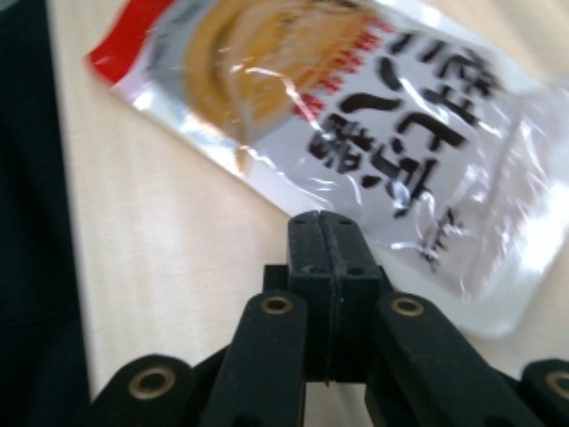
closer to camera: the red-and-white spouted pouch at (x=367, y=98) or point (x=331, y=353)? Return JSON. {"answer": "point (x=331, y=353)"}
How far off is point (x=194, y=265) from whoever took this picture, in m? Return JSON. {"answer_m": 0.117}
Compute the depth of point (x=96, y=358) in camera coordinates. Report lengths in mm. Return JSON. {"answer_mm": 109}
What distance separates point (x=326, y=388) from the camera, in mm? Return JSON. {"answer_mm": 89}
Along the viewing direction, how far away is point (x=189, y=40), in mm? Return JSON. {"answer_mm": 127}
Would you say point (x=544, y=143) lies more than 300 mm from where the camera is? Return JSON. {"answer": false}
